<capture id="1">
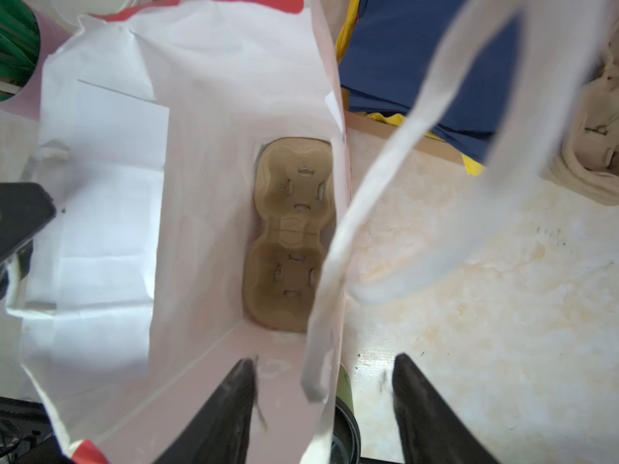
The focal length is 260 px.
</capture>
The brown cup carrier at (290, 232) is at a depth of 32 centimetres.
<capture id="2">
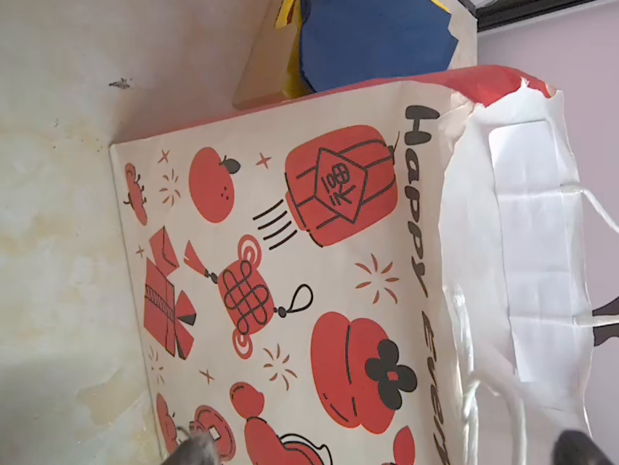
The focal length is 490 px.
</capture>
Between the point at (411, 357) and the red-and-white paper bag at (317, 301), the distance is 5 centimetres.
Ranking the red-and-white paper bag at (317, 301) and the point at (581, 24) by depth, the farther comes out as the point at (581, 24).
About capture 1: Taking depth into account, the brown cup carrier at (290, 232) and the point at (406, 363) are 25 centimetres apart.
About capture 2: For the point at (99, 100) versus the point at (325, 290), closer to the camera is the point at (325, 290).
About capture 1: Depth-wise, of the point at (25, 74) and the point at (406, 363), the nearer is the point at (406, 363).
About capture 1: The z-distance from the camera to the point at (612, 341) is 29 centimetres.
